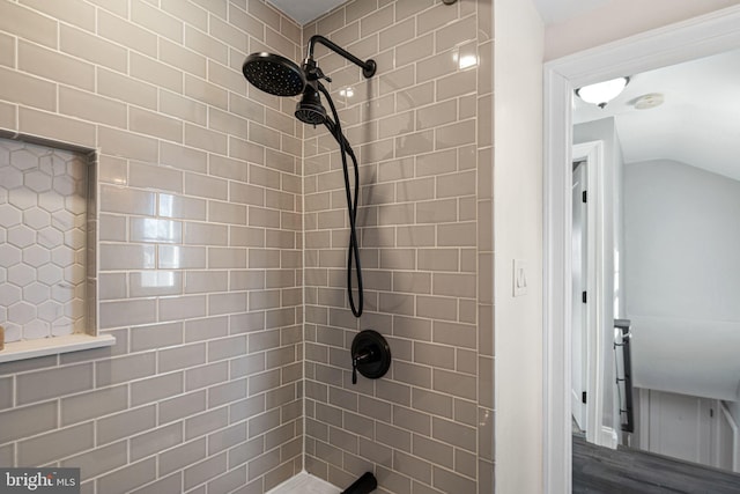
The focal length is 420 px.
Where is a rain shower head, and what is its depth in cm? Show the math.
Location: (274, 74)
Edge pixels: (244, 63), (304, 86)
Span in pixels = √((304 − 244)² + (86 − 63)²) = 64 px
Actual span ≈ 18.0 cm
Distance from the camera = focal length × actual span ÷ span in pixels = 420 × 18.0 ÷ 64 = 118.1 cm
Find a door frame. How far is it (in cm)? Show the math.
Location: (594, 285)
Edge pixels: (592, 141), (599, 444)
Span in pixels = √((599 − 592)² + (444 − 141)²) = 303 px
Actual span ≈ 197.7 cm
Distance from the camera = focal length × actual span ÷ span in pixels = 420 × 197.7 ÷ 303 = 274.0 cm
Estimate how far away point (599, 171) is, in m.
2.72
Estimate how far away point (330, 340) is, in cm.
162.8
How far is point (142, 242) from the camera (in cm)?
124.1
